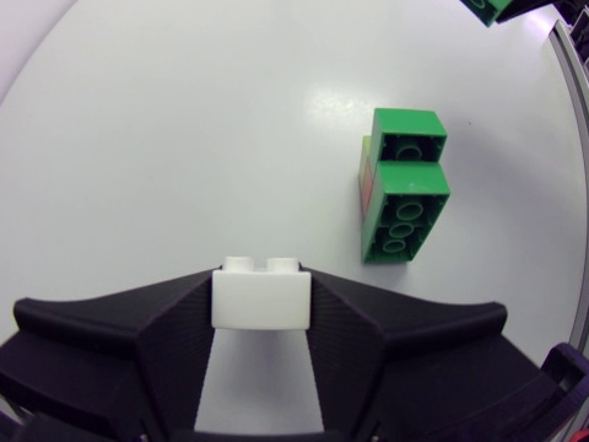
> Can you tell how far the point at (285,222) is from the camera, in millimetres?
176 mm from the camera.
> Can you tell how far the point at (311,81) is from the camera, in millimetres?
197 mm from the camera.
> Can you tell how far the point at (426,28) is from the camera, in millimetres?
204 mm from the camera.
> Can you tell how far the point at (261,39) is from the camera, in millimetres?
212 mm from the camera.
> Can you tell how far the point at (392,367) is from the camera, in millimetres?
39 mm from the camera.
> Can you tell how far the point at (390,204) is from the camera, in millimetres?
124 mm from the camera.
